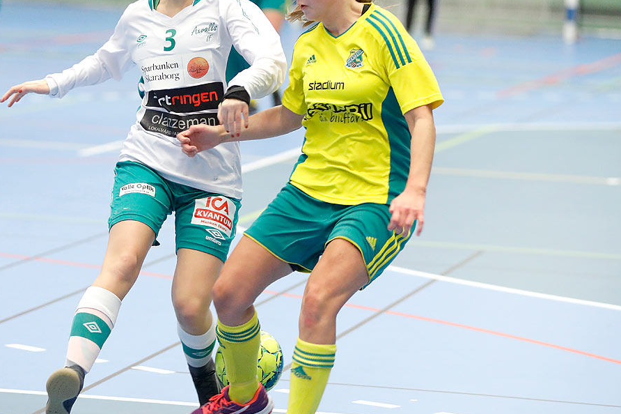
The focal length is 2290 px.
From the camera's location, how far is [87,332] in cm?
709

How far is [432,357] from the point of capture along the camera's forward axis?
9257mm

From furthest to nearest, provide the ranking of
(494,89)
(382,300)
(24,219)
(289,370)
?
(494,89) → (24,219) → (382,300) → (289,370)

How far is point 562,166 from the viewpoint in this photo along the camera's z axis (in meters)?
17.3

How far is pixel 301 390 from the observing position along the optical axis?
705 cm

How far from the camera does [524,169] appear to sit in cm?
1706

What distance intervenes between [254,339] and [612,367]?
2.15 meters

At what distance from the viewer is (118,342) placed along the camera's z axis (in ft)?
30.9

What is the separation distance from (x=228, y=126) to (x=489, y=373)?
229 centimetres

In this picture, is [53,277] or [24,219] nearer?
[53,277]

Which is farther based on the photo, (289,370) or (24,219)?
(24,219)

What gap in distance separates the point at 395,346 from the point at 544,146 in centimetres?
953

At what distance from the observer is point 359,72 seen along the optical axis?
7.15m

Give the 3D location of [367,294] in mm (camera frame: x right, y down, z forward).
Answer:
(274, 421, 11071)

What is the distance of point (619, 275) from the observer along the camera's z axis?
1178 centimetres

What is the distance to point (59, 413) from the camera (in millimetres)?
6819

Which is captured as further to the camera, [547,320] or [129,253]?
[547,320]

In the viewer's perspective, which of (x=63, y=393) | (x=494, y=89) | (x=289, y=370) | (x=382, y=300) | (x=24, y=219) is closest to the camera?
(x=63, y=393)

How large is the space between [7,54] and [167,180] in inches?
782

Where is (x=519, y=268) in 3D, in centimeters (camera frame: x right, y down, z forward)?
(108, 32, 1195)

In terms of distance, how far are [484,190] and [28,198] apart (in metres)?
3.23

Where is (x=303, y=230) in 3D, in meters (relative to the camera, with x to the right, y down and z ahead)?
(-0.02, 0.07, 7.22)

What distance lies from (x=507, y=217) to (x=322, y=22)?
22.7 ft
